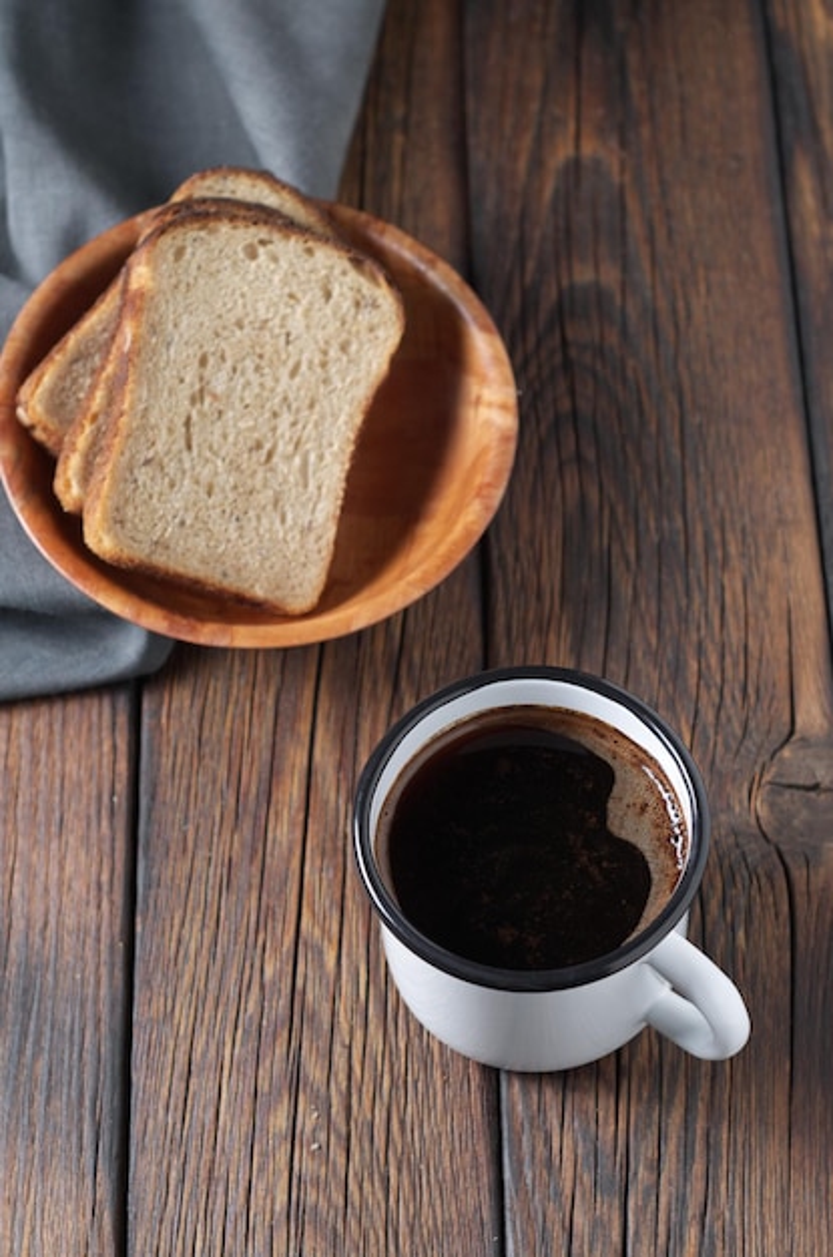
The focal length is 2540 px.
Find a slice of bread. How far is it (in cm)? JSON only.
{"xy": [239, 402], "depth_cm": 70.2}
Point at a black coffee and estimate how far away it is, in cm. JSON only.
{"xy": [530, 840], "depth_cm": 62.1}
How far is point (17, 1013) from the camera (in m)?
0.67
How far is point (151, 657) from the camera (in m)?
0.71
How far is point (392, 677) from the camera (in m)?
0.72
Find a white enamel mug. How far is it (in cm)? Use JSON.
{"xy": [579, 988], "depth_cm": 58.8}
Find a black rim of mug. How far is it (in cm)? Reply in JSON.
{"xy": [530, 974], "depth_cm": 58.1}
